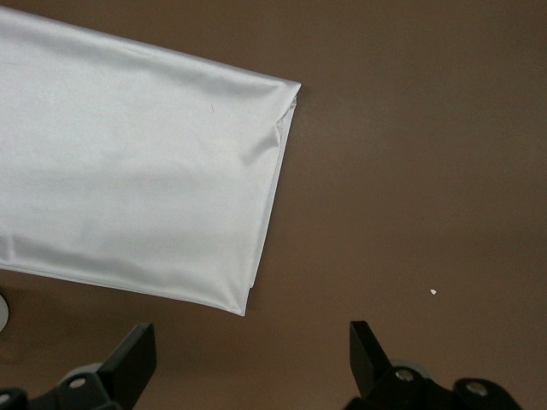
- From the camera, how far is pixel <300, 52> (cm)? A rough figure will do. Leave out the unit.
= 46
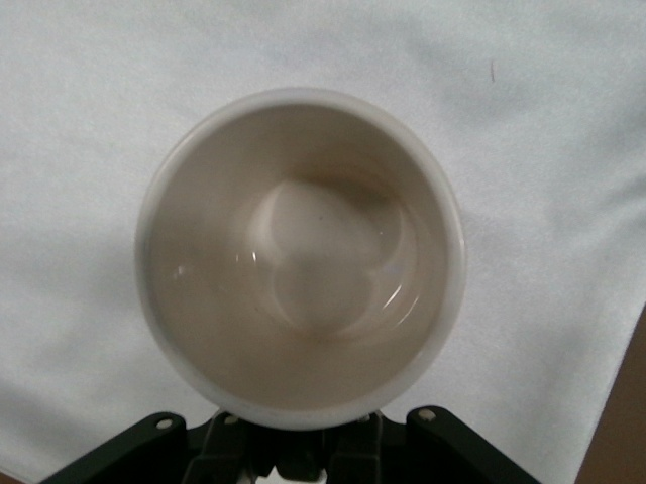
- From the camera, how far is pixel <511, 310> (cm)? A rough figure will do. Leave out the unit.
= 19
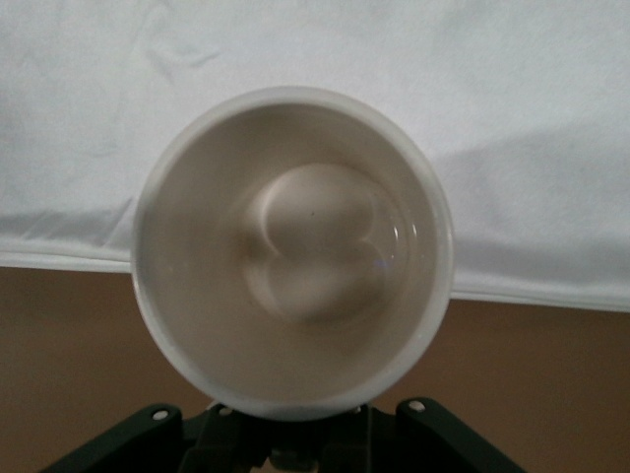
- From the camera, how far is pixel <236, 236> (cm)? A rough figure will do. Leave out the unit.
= 18
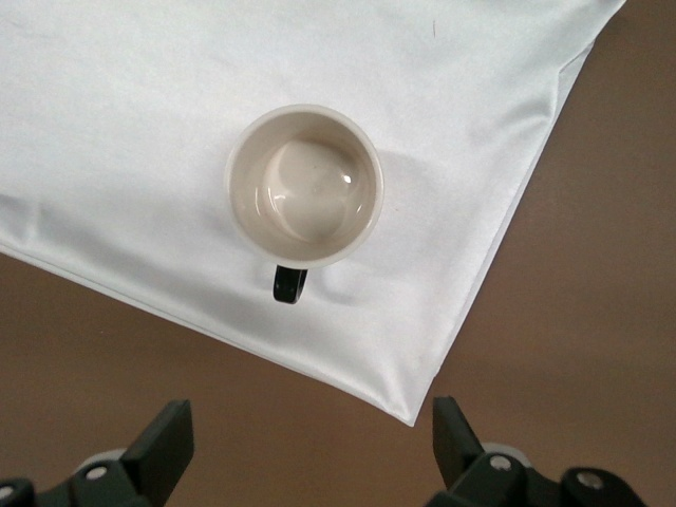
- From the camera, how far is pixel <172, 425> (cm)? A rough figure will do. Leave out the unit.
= 13
